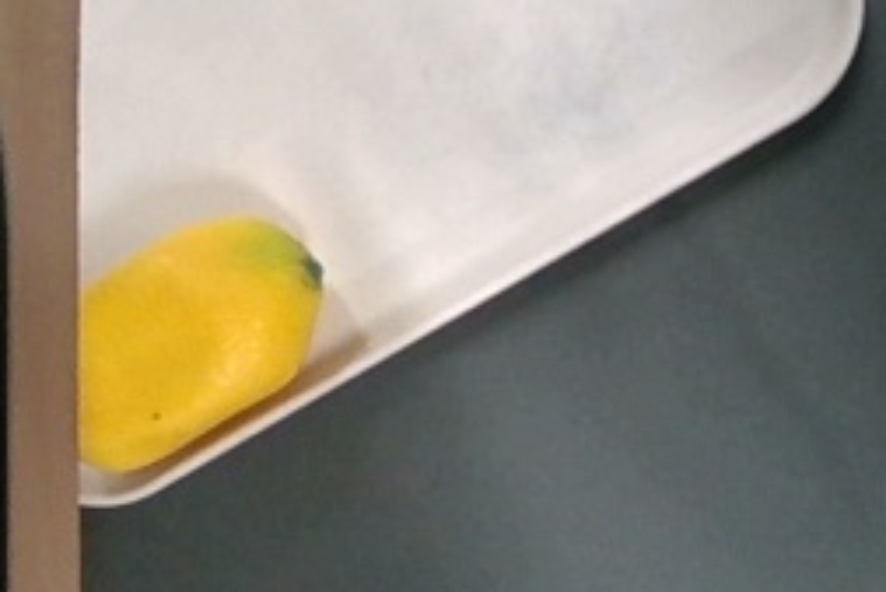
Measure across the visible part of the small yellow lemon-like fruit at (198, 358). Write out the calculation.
True size ≈ 4.7 cm
Opposite edges: (137, 256), (233, 415)
Apparent size = sqrt((233 - 137)^2 + (415 - 256)^2) = 186 px
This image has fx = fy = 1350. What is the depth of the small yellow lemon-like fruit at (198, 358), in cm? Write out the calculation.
Distance = focal length * true size / apparent size = 1350 * 4.7 / 186 = 34.1 cm
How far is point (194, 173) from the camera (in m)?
0.38
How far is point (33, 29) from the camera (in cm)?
19.8
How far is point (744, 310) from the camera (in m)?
0.36
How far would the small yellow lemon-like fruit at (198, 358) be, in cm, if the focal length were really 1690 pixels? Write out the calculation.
Distance = focal length * true size / apparent size = 1690 * 4.7 / 186 = 42.7 cm
